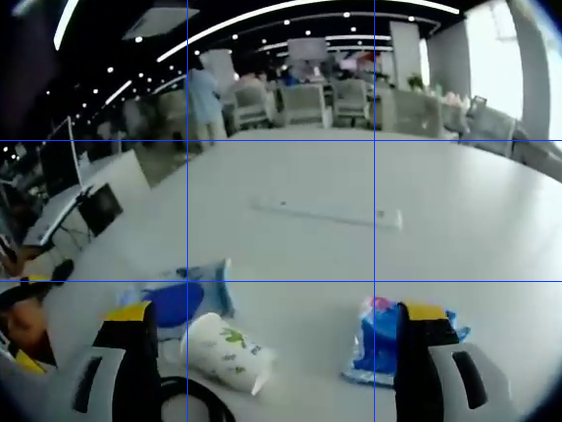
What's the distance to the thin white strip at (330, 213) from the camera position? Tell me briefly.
Looks like 1.3 ft.

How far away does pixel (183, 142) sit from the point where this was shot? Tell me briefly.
Depth: 14.6 ft.

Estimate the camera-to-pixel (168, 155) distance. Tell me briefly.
The camera is 13.4 ft from pixel (168, 155).

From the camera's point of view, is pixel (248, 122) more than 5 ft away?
yes

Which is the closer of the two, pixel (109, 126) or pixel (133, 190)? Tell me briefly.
It looks like pixel (133, 190) is nearer.

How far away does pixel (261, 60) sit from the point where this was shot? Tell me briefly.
Pixel (261, 60) sits about 9.2 ft away.

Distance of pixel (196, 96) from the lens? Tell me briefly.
6.8 ft, roughly.

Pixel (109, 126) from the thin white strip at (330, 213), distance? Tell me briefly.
They're about 17.0 ft apart.

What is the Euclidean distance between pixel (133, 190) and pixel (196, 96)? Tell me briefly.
Around 4.3 ft, point to point.

